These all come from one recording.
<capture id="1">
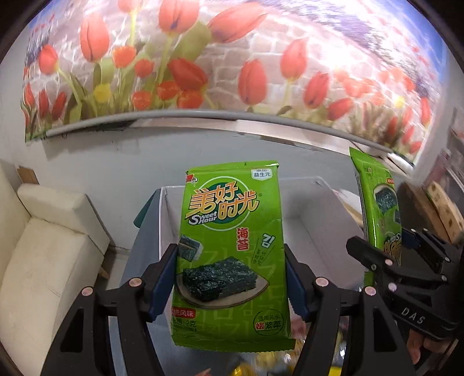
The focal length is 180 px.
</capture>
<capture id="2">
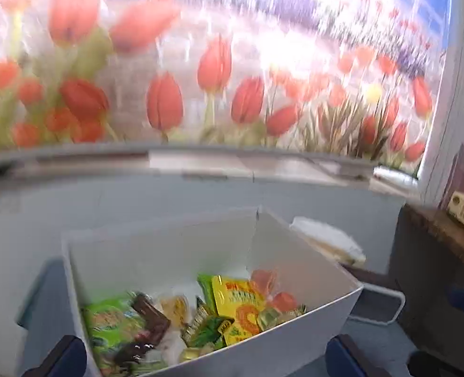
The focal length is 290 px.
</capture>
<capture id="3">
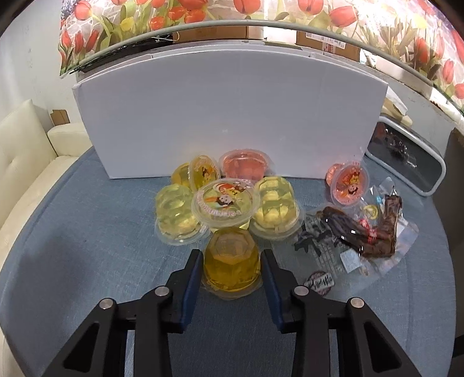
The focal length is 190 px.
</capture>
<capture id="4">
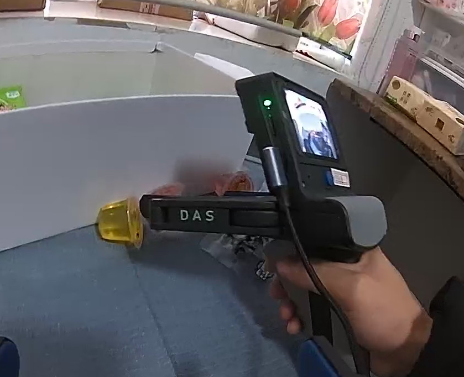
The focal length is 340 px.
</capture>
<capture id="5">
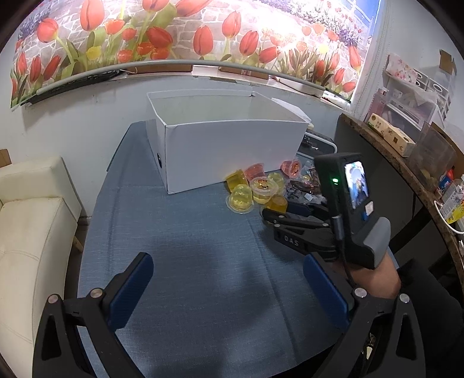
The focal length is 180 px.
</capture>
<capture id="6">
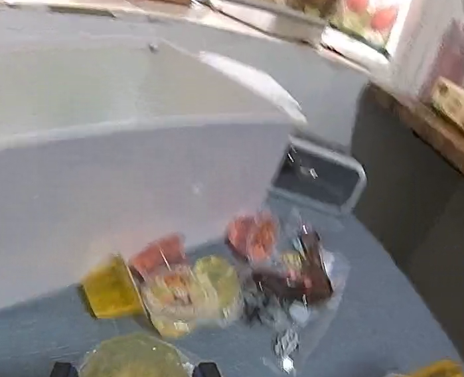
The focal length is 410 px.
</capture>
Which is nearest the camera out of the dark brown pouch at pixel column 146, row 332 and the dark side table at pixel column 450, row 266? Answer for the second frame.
the dark brown pouch
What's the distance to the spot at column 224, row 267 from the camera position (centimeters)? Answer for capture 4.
30 centimeters
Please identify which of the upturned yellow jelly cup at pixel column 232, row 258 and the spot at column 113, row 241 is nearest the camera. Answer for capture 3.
the upturned yellow jelly cup at pixel column 232, row 258
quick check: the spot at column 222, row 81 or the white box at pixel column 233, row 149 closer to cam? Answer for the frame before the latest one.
the white box at pixel column 233, row 149
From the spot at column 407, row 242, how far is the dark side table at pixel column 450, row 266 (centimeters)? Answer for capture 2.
46 centimeters
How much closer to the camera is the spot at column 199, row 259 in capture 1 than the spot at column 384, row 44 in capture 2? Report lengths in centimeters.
44 centimeters
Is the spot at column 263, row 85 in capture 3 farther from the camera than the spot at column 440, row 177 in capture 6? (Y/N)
N
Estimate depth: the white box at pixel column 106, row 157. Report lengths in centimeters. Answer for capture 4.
25 centimeters
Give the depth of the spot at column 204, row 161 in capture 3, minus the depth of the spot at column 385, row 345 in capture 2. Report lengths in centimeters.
-19 centimeters
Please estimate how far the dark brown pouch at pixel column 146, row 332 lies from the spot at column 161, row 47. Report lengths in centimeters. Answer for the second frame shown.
41 centimeters
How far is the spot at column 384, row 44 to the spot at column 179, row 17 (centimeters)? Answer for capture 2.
45 centimeters
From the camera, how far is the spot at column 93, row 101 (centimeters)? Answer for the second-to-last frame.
43 centimeters
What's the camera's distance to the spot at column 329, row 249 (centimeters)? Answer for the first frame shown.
30 centimeters
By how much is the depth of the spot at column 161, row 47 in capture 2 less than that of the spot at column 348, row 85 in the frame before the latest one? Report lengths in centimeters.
23 centimeters
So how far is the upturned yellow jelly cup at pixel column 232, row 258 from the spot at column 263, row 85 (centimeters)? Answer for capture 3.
12 centimeters
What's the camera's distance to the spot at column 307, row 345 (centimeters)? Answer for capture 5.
15 centimeters
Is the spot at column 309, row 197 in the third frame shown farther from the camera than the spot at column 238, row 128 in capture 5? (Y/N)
N
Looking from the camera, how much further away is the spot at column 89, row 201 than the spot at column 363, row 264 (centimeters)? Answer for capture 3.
6 centimeters
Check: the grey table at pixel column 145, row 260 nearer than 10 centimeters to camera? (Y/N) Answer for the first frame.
N
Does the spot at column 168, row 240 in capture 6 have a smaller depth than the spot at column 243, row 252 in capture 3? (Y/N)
N
